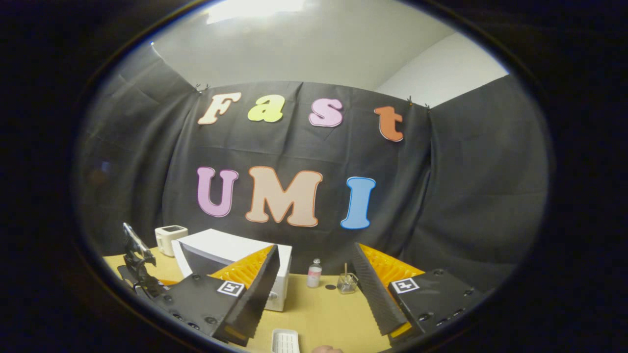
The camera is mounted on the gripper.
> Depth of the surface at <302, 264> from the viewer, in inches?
It's roughly 28.6 inches from the lens.
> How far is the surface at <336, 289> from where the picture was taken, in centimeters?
Depth: 59.9 centimeters.
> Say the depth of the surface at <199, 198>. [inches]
Around 27.8 inches.
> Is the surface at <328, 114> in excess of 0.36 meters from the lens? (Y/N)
Y
